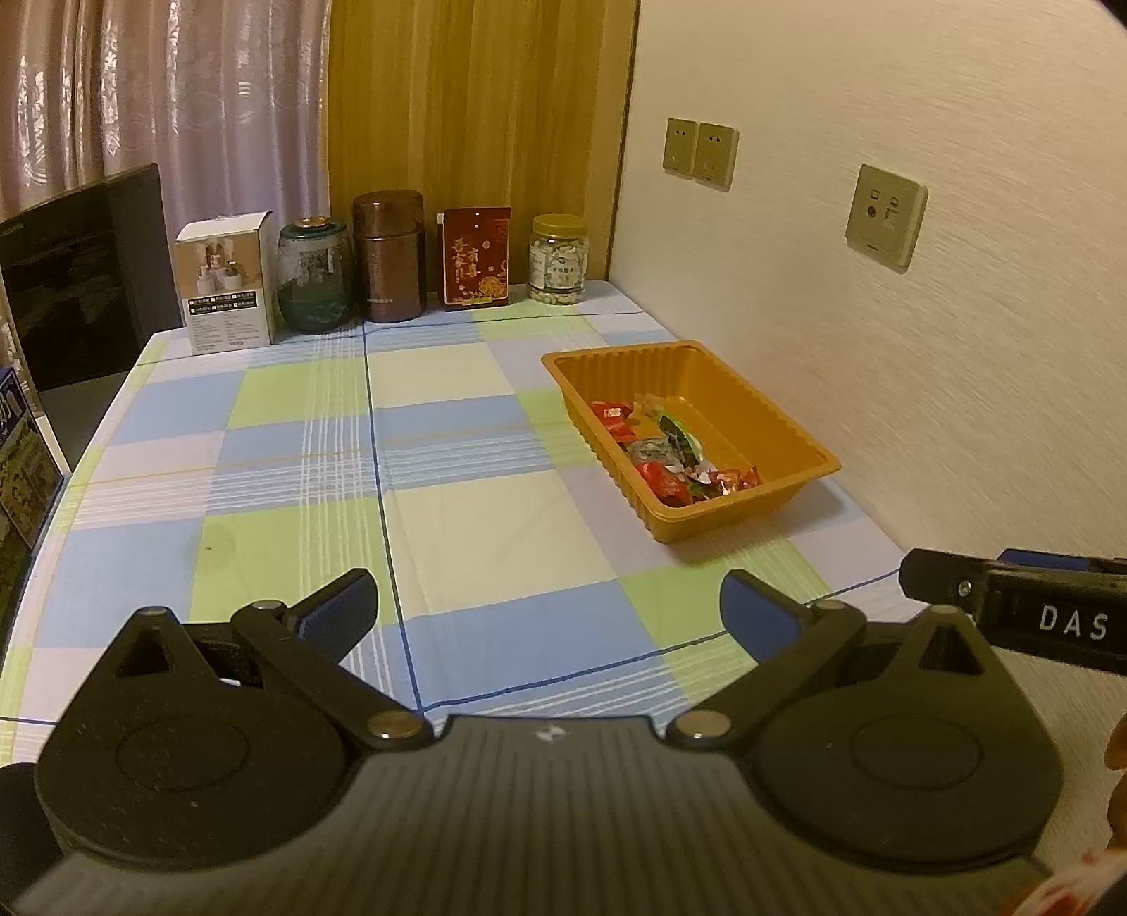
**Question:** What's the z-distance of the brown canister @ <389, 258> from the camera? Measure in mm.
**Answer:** It's 716 millimeters away.

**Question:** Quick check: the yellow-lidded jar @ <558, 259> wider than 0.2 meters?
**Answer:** no

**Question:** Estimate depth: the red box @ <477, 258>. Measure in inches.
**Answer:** 30.3 inches.

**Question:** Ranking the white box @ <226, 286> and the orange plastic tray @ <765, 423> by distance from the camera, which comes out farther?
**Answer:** That's the white box.

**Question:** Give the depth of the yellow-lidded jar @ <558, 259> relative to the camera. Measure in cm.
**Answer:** It's roughly 81.1 centimeters from the lens.

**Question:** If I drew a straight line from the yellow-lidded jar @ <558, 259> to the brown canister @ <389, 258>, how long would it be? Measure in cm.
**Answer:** That's roughly 26.7 centimeters.

